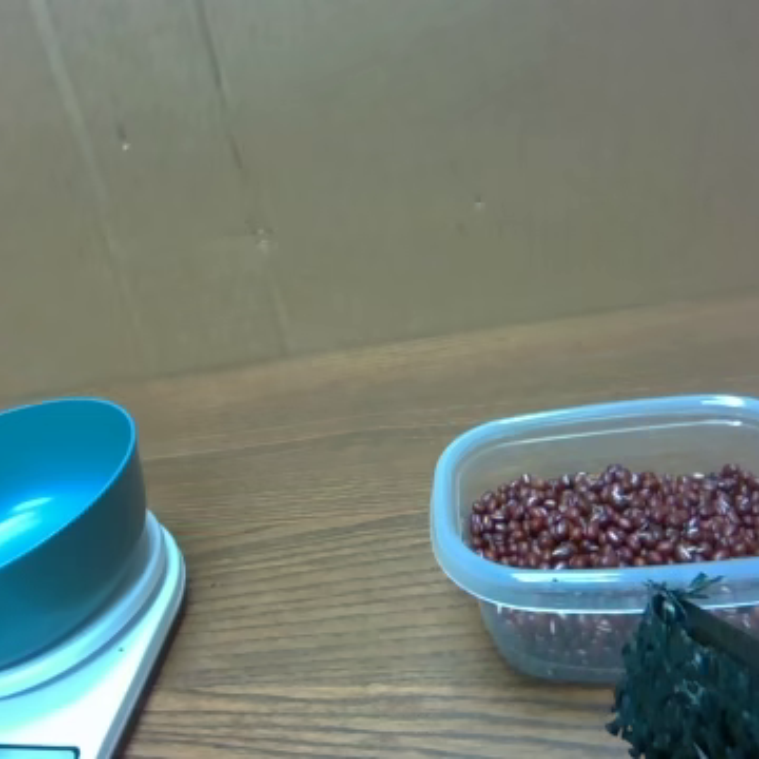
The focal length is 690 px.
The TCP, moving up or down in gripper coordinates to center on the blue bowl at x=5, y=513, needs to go 17.5cm down.
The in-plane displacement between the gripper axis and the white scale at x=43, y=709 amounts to 11.9cm to the left and 19.1cm down.
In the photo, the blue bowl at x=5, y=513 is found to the left of the gripper.
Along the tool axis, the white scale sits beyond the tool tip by 14.2cm.
